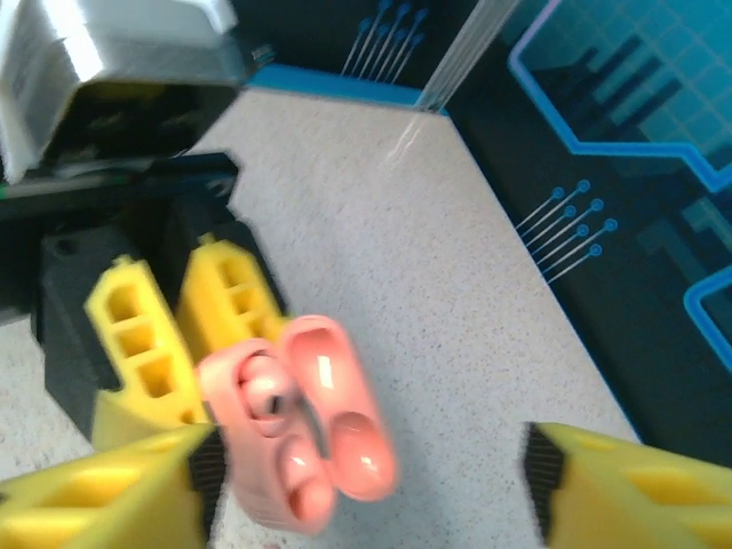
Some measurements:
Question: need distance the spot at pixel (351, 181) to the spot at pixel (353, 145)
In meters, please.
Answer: 0.080 meters.

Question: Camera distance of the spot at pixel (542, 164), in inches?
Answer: 29.0 inches.

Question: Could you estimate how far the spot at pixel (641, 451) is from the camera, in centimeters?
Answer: 7.4 centimeters.

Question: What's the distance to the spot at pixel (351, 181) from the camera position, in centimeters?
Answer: 63.6 centimeters.

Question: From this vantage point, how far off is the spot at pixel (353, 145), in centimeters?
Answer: 68.3 centimeters.

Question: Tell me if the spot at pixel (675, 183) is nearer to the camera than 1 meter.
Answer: Yep.

